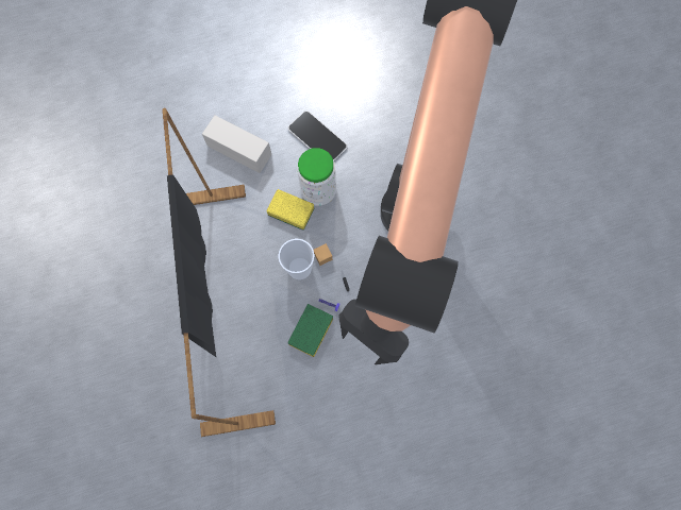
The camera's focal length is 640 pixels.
(1) Tell me how far into the scene the sponge at pixel x=291, y=209 sits, measured from the camera.
Solution: 148 cm
(2) Is the separation between the jar at pixel x=317, y=176 and the camera under 300 cm? True or false?
Solution: true
(3) Under 200 cm from the camera, the point at x=297, y=342? True or false?
Solution: true
